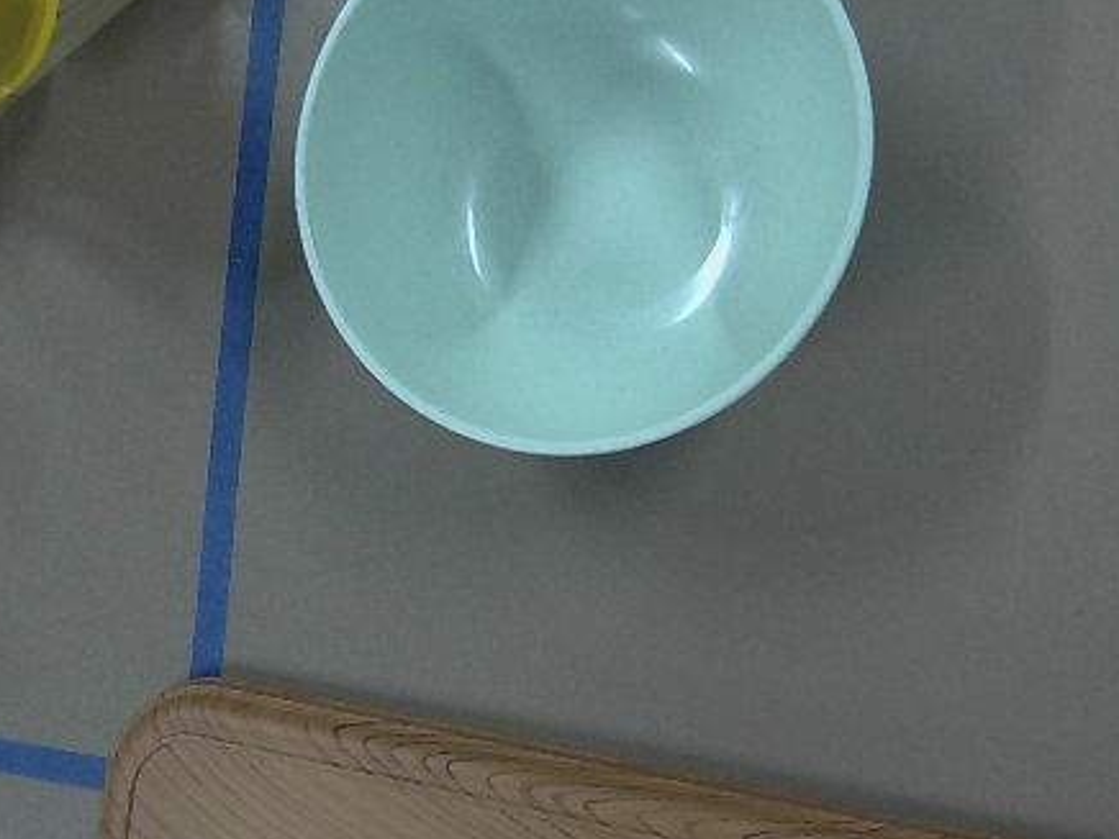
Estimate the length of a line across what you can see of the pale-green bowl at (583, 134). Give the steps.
Real span ≈ 13.4 cm
Edge pixels: (296, 157), (871, 157)
Apparent span = 871 − 296 = 575 px
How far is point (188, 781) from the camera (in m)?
0.336
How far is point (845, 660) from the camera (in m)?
0.306
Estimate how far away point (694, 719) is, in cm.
31.4
